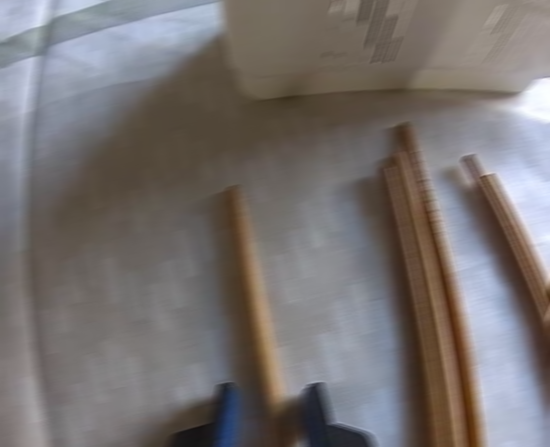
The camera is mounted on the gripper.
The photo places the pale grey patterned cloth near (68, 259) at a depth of 13.3 cm.
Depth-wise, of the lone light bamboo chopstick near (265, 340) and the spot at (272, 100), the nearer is the lone light bamboo chopstick near (265, 340).
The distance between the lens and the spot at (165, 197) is 14.0 cm.
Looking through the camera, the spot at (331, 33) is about 12.0 cm away.
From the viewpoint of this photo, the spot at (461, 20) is 11.2 cm away.
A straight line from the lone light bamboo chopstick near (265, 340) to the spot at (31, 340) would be 8.3 cm long.
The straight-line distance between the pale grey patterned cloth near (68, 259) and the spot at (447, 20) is 14.8 cm.
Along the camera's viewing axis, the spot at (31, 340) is 12.4 cm out.
